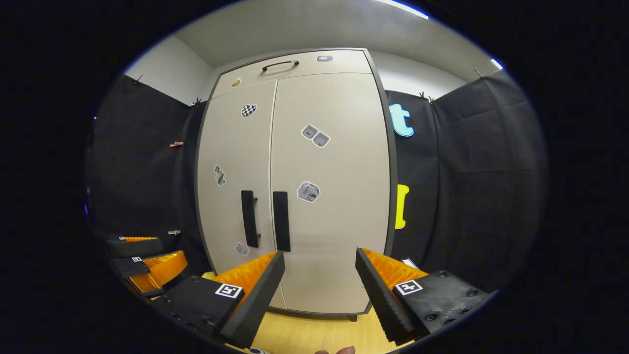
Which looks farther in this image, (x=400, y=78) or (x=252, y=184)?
(x=400, y=78)

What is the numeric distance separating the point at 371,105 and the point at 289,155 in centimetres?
22.2

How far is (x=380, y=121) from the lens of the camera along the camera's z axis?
29.7cm

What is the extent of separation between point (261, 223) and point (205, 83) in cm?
143.5

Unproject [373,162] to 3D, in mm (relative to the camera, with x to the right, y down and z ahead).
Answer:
(116, -42, 297)

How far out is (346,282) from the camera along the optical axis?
301mm

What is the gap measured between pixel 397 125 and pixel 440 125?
368 millimetres

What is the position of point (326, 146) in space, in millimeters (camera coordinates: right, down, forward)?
(21, -77, 309)

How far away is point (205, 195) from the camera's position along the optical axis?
35.2cm

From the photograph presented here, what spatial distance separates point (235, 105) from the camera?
343 mm

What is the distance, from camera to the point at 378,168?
29.6 centimetres

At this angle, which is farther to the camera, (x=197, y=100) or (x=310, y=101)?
(x=197, y=100)

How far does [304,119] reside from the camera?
316mm

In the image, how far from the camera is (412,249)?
862 millimetres

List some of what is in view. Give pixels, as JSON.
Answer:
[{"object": "wooden tabletop", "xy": [314, 334]}]

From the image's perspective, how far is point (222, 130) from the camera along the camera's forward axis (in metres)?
0.345

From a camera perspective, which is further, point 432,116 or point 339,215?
point 432,116

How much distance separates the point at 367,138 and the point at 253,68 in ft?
1.424
